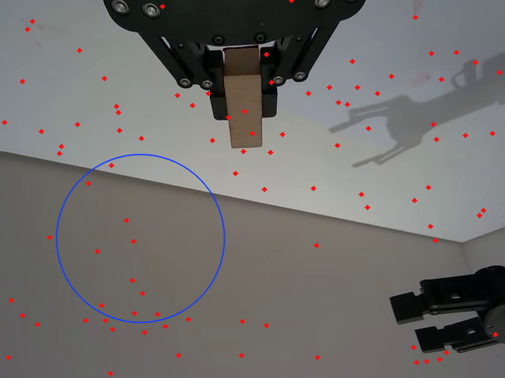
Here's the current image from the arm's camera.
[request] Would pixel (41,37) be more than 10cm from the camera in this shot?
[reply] Yep.
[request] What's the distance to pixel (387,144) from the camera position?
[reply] 39.0cm.
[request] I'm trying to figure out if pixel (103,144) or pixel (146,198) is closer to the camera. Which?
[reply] Pixel (103,144).
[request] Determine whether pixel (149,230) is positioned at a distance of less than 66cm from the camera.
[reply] Yep.
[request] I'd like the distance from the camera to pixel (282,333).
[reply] 42.5cm.
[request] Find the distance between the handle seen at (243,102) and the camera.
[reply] 15.1cm.
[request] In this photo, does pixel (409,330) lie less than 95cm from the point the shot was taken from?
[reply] Yep.
